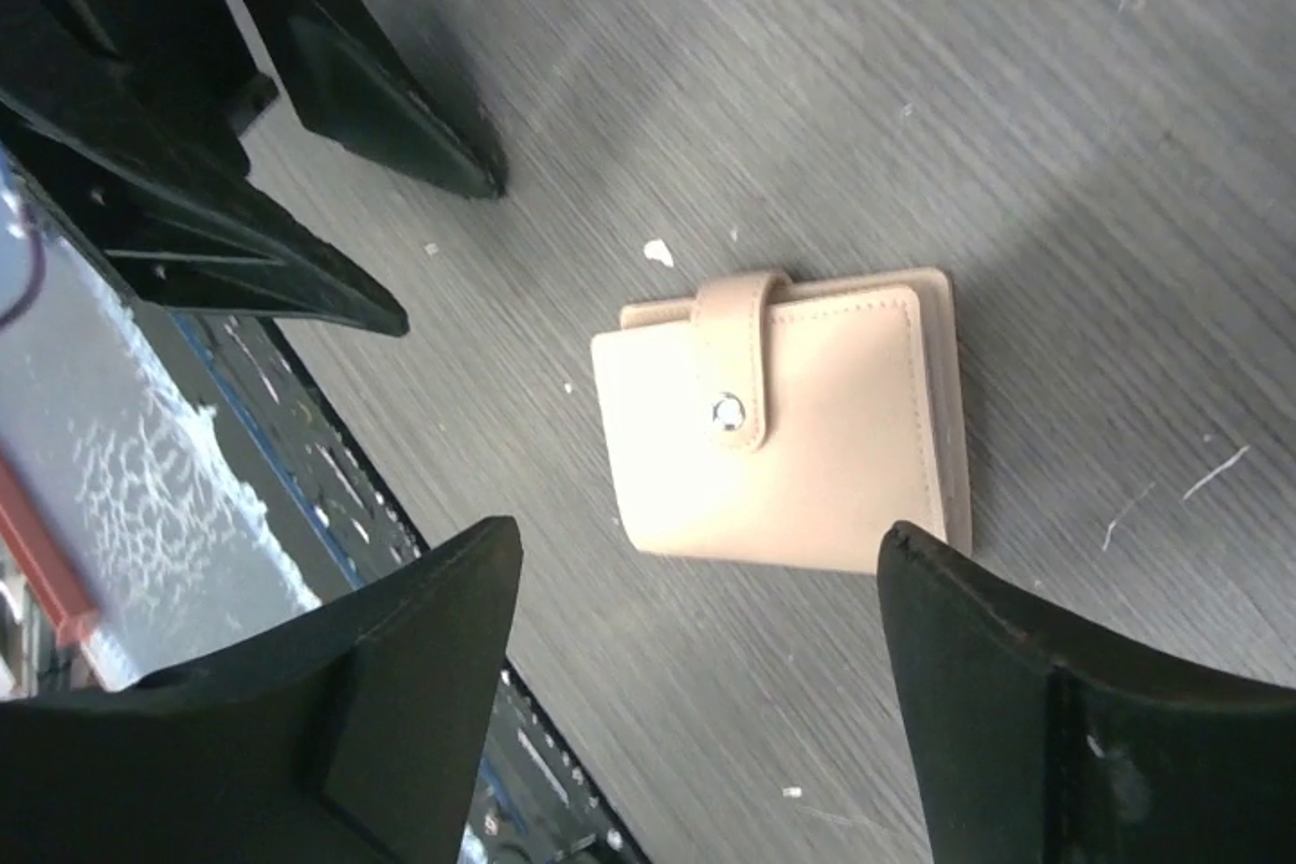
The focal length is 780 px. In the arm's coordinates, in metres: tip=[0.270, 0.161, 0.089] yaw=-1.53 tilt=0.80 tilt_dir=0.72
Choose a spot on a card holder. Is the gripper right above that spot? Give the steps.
Card holder: at (778, 386)
Going straight down, the gripper lands at: (821, 458)
Offset right in the image: about -0.012 m
Offset up in the image: about 0.018 m
Image right, in the arm's axes = (cos(yaw), sin(yaw)) = (cos(-1.53), sin(-1.53)) = (0.041, -0.999)
Image up, in the arm's axes = (-sin(yaw), cos(yaw)) = (0.999, 0.041)
Move = offset right * image right + offset up * image up = -0.012 * (0.041, -0.999) + 0.018 * (0.999, 0.041) = (0.017, 0.013) m
Goal = tip + move = (0.270, 0.161) + (0.017, 0.013) = (0.287, 0.174) m
Length of the move = sqrt(0.017^2 + 0.013^2) = 0.021 m
Lined up (within 0.02 m)? 0.021 >= 0.02, so no
